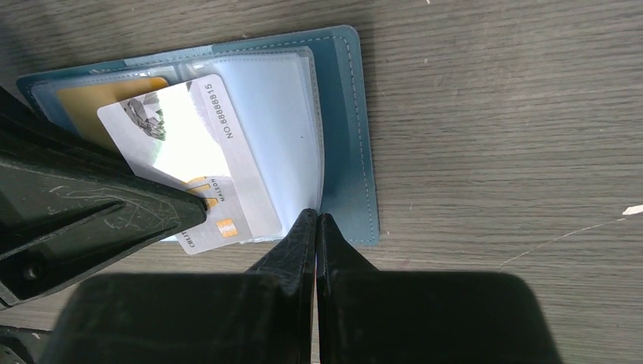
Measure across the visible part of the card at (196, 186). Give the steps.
True size ≈ 8.5 cm
Opposite edges: (158, 91), (220, 246)
Size in the image = √((220 − 158)² + (246 − 91)²) = 167 px
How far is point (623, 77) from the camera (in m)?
0.111
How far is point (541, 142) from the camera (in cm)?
12.8
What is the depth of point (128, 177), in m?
0.143
